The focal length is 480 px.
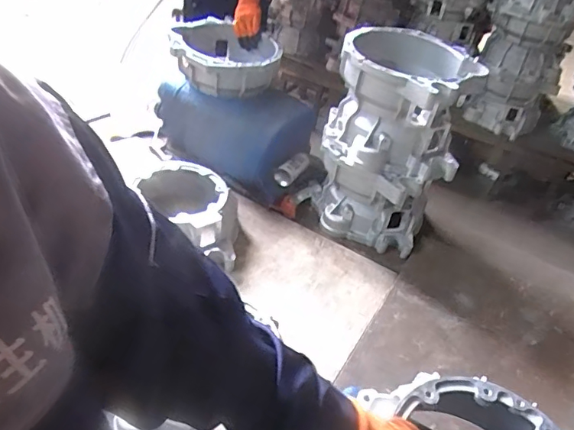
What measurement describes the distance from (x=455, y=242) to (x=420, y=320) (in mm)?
375

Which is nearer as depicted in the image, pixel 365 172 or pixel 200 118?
pixel 365 172

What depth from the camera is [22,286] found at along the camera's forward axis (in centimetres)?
18.6

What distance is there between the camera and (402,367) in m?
1.101

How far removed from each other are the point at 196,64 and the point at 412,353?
3.163 ft

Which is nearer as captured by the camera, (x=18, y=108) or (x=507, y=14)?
(x=18, y=108)

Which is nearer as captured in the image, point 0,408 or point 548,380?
point 0,408

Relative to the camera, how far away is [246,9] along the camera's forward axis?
61.36 inches

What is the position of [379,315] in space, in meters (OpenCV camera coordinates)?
(0.231, 0.249, 1.195)

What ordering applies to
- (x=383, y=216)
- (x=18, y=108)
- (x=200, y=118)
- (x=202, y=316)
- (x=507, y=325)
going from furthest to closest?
(x=200, y=118), (x=383, y=216), (x=507, y=325), (x=202, y=316), (x=18, y=108)

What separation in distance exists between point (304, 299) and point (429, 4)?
1531mm

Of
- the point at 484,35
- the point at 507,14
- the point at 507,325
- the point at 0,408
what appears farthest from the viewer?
the point at 484,35

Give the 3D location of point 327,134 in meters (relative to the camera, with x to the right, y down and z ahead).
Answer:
(0.112, -0.221, 1.330)

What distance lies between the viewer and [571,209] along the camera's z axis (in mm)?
2389

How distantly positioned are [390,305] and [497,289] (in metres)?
0.323

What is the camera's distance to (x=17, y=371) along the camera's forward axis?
0.179 meters

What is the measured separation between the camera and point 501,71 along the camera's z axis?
78.35 inches

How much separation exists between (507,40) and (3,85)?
2101 mm

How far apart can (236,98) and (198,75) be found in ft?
0.446

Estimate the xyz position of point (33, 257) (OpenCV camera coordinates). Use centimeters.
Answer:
(-9.8, 1.7, 18.8)

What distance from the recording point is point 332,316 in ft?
3.912

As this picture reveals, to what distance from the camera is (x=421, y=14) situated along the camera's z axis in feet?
7.149

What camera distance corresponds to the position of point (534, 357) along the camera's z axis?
1.151m
